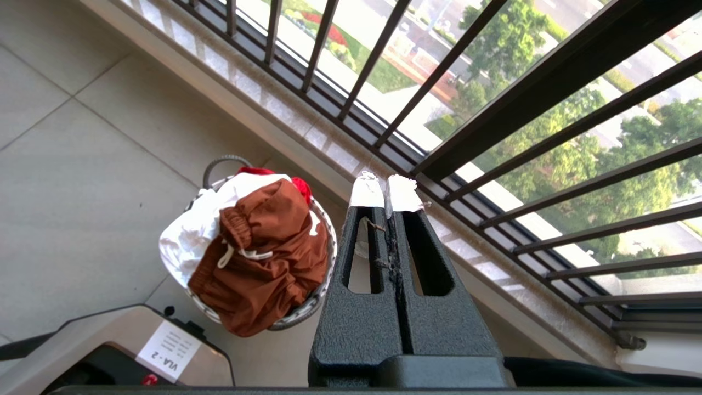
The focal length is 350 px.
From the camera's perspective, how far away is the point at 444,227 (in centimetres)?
110.5

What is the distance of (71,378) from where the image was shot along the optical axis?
2.525 feet

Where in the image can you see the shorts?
(263, 258)

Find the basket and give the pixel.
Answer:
(321, 293)

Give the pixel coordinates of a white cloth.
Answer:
(188,232)
